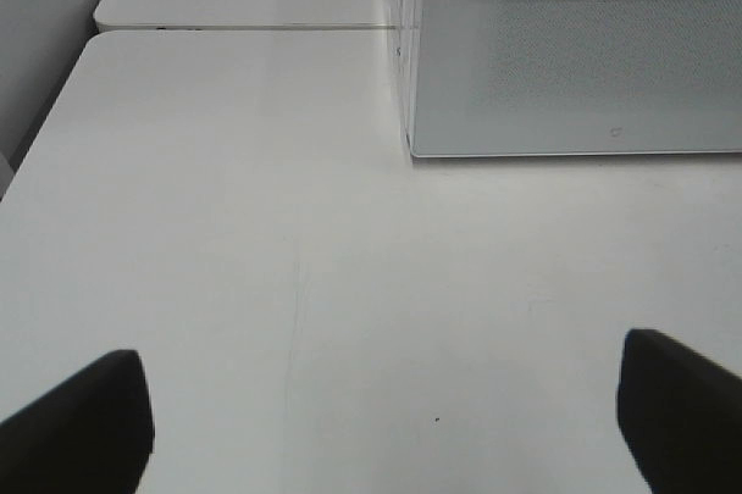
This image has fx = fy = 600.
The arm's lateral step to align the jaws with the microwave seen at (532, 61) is 0.116m right.
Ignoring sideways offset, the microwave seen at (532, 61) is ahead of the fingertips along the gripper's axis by 0.375m.
